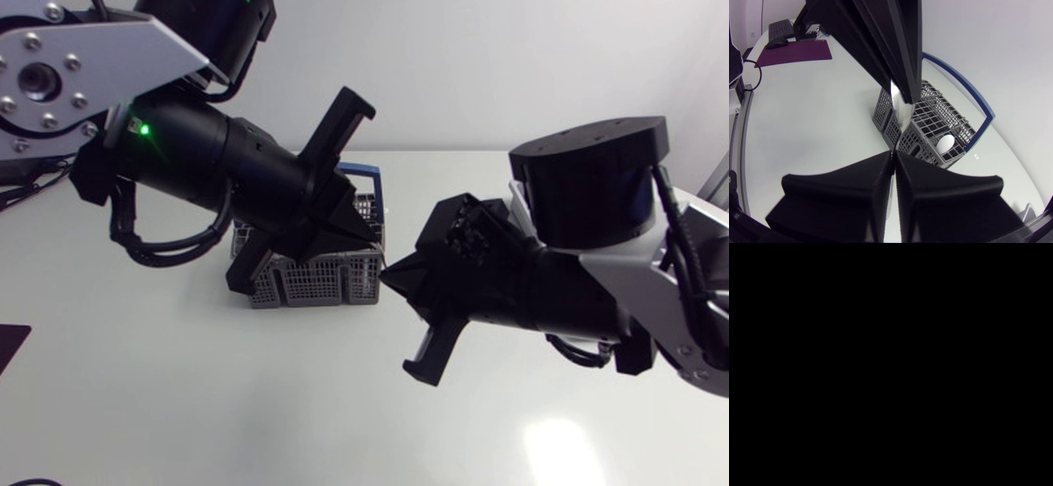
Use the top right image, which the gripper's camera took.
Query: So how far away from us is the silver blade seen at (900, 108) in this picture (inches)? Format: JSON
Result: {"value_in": 3.1}
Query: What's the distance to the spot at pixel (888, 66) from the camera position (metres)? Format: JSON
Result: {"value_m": 0.068}
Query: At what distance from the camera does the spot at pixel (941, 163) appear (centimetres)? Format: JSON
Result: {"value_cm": 23.3}
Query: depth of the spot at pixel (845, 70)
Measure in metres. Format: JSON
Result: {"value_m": 0.542}
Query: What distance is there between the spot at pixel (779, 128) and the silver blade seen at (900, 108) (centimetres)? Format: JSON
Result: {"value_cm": 35.2}
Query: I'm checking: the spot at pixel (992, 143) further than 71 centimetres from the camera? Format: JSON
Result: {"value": false}
